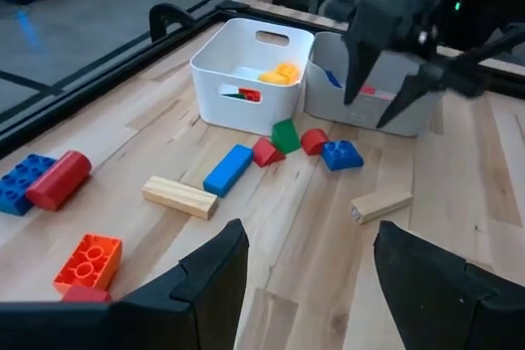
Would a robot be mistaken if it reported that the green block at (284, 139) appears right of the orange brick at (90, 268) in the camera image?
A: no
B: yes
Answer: A
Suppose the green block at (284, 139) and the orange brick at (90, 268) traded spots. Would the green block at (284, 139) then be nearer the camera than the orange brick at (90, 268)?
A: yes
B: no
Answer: A
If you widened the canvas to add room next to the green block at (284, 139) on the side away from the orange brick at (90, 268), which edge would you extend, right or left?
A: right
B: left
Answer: A
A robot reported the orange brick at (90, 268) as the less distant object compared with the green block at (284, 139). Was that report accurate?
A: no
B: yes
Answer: B
